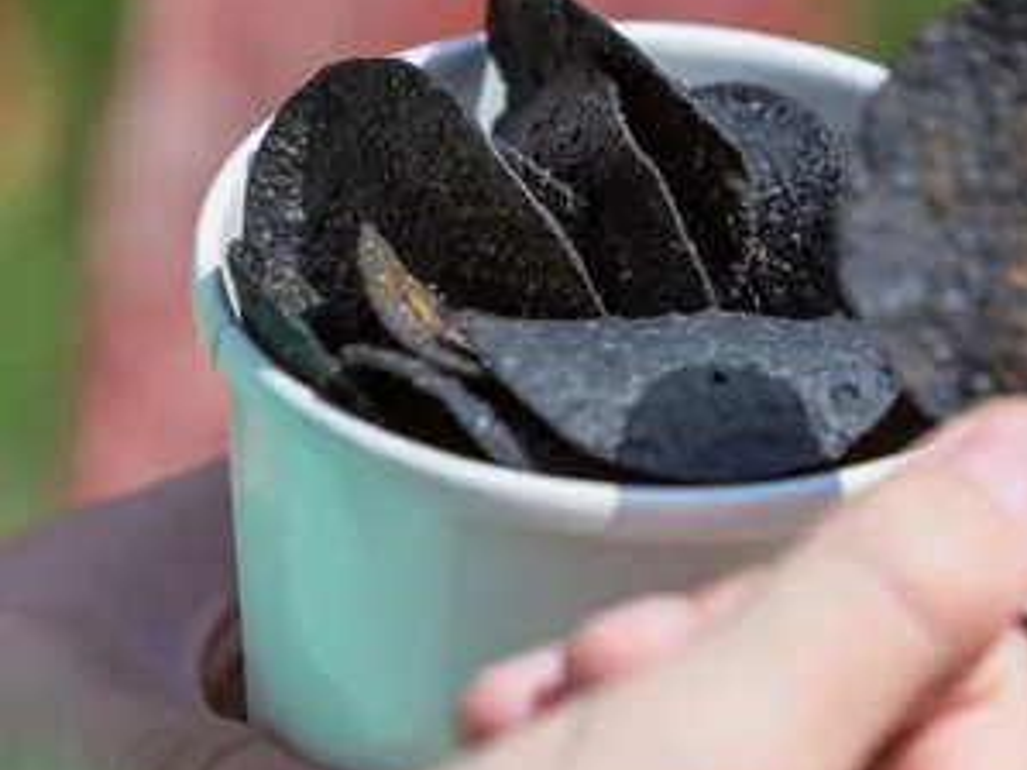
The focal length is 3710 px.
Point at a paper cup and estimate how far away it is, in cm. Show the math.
Position in the image: (455, 527)
Endpoints: (269, 727), (832, 53)
Size in pixels = sqrt((832 - 269)^2 + (727 - 53)^2) = 878 px
Physical size: about 11.1 cm
Depth = focal length * physical size / size in pixels = 3710 * 11.1 / 878 = 46.9 cm
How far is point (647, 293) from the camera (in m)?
0.48
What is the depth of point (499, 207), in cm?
47.1
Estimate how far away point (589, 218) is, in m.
0.48
